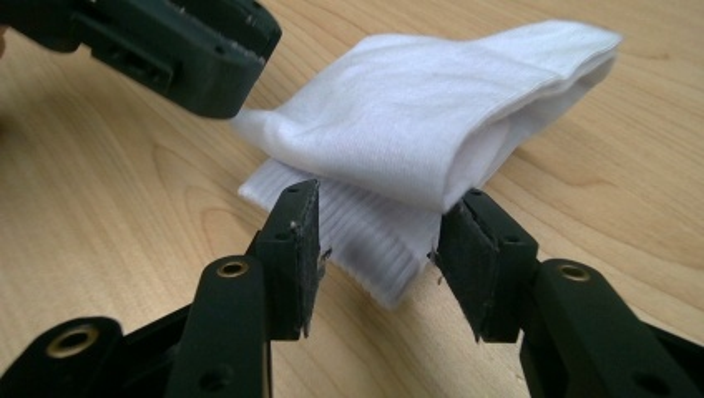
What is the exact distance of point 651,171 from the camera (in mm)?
151

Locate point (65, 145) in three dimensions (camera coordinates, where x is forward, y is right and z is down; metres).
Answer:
(0.168, -0.134, -0.025)

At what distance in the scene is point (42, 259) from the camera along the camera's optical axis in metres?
0.14

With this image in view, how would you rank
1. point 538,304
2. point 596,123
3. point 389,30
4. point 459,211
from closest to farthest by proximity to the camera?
point 538,304
point 459,211
point 596,123
point 389,30

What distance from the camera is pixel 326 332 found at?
0.12 meters

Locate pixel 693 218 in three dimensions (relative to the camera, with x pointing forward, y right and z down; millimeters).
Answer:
(140, 133, 8)

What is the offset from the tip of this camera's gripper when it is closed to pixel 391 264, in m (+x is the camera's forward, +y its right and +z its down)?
(-0.013, 0.002, 0.012)

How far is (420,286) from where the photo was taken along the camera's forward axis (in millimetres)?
129

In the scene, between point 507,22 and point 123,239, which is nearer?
point 123,239

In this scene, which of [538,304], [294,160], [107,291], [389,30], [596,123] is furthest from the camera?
[389,30]

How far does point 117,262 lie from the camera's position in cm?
13.7

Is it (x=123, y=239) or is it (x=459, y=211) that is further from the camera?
(x=123, y=239)

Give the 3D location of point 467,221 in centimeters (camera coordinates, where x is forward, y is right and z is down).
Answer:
(7.7, 2.5, 0.5)

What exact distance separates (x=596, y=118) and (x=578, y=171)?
3.5cm

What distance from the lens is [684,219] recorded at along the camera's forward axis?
0.14m

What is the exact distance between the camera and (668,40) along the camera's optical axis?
0.19m

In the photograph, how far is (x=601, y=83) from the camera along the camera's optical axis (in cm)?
17.8

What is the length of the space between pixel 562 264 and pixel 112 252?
151mm

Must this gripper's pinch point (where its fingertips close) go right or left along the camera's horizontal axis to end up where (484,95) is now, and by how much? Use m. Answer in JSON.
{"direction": "right", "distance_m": 0.024}

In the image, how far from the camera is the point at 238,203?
0.489 feet

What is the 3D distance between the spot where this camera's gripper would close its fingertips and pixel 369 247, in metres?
0.01

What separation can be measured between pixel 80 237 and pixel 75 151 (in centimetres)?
4.8

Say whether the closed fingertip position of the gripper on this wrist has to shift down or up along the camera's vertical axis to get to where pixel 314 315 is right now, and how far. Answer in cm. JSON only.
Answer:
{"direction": "down", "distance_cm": 3.4}

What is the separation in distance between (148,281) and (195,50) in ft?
0.29

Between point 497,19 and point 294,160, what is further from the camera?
point 497,19

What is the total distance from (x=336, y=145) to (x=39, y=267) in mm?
131
